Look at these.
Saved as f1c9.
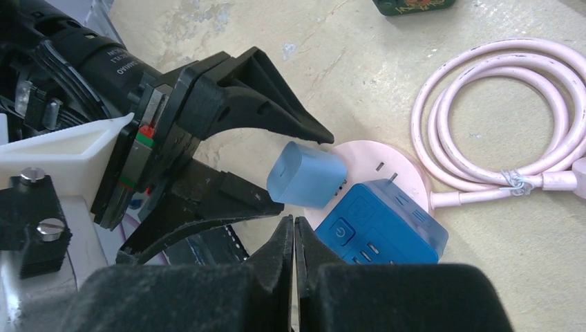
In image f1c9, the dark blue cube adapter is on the right.
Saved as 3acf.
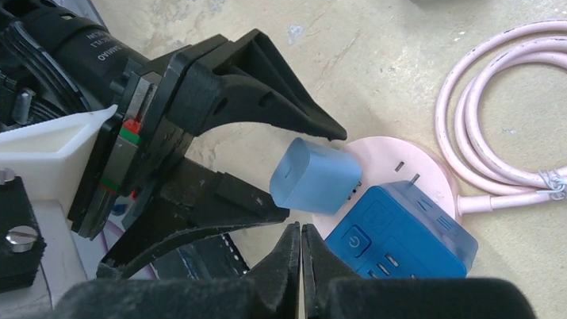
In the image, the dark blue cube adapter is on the right.
